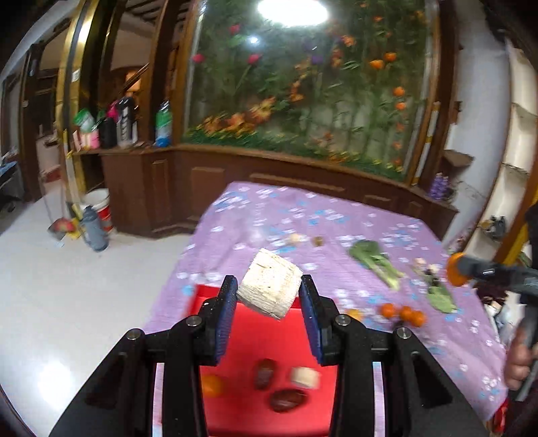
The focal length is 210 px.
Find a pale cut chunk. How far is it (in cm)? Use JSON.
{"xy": [269, 284], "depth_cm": 10.8}
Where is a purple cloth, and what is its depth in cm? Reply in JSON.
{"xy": [251, 217], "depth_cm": 56.6}
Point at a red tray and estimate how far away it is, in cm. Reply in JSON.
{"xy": [253, 340], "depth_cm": 27.9}
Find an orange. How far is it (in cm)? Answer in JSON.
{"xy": [387, 310], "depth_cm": 33.0}
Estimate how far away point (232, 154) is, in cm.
128.7
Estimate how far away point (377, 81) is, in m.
1.02
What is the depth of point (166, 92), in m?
1.15
